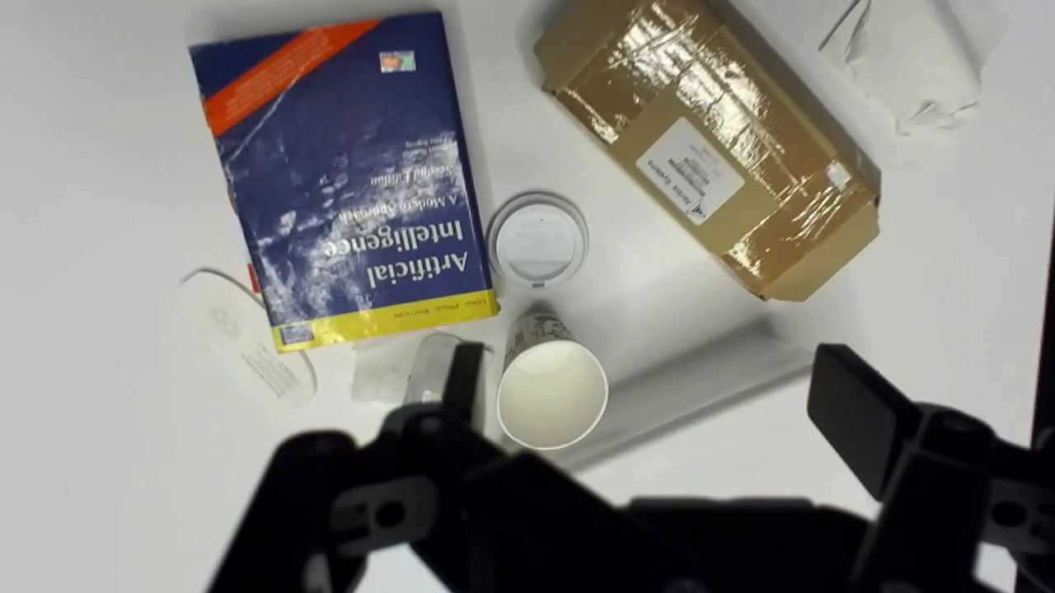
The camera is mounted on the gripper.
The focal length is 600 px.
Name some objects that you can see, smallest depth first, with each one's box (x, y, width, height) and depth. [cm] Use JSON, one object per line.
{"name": "brown cardboard box", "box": [535, 0, 344, 301], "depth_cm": 46.0}
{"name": "blue book", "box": [190, 12, 308, 340], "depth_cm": 46.1}
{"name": "crumpled white paper", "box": [820, 0, 188, 135], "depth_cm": 51.4}
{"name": "white cup lid", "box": [490, 193, 98, 96], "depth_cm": 52.4}
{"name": "white paper cup", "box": [496, 313, 113, 138], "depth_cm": 53.2}

